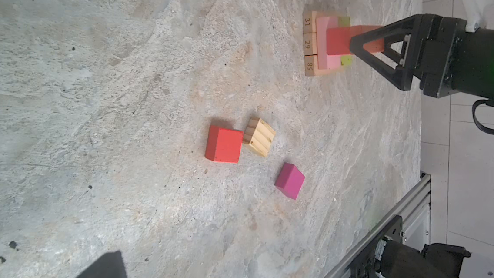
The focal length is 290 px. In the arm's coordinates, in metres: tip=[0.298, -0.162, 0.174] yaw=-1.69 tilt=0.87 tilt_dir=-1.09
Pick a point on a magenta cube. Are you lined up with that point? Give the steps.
Magenta cube: pixel (289, 181)
Spot straight below the gripper: (95, 171)
Error right in the image ≈ 0.206 m
Error up in the image ≈ -0.047 m
Image right, in the arm's axes = (cos(yaw), sin(yaw)) = (cos(-1.69), sin(-1.69)) = (-0.119, -0.993)
Image up, in the arm's axes = (-sin(yaw), cos(yaw)) = (0.993, -0.119)
Move = error right × image right + error up × image up = 0.206 × (-0.119, -0.993) + (-0.047) × (0.993, -0.119) = (-0.071, -0.199) m
New position = tip + move = (0.298, -0.162) + (-0.071, -0.199) = (0.227, -0.361) m
Length of the move = √((-0.071)² + (-0.199)²) = 0.211 m
Lined up (within 0.02 m)? 0.211 ≥ 0.02, so no
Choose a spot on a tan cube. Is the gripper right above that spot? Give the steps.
Tan cube: pixel (258, 138)
Spot straight below the gripper: (95, 171)
Error right in the image ≈ 0.148 m
Error up in the image ≈ 0.009 m
Image right, in the arm's axes = (cos(yaw), sin(yaw)) = (cos(-1.69), sin(-1.69)) = (-0.119, -0.993)
Image up, in the arm's axes = (-sin(yaw), cos(yaw)) = (0.993, -0.119)
Move = error right × image right + error up × image up = 0.148 × (-0.119, -0.993) + 0.009 × (0.993, -0.119) = (-0.009, -0.148) m
New position = tip + move = (0.298, -0.162) + (-0.009, -0.148) = (0.289, -0.310) m
Length of the move = √((-0.009)² + (-0.148)²) = 0.148 m
Lined up (within 0.02 m)? 0.148 ≥ 0.02, so no
